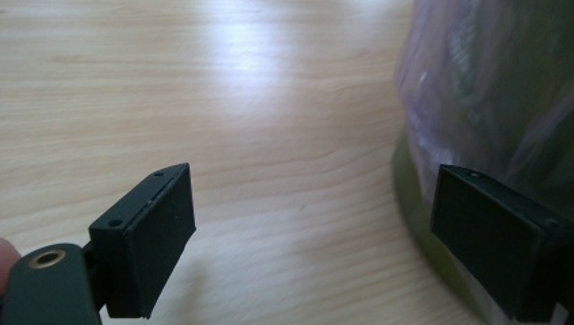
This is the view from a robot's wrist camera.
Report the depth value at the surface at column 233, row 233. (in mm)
approximately 130 millimetres

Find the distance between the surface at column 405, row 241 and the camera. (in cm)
approximately 14.2 centimetres

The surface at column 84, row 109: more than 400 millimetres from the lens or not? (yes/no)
no

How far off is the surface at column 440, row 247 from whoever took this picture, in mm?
approximately 142 millimetres

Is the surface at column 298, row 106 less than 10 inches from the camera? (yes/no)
yes

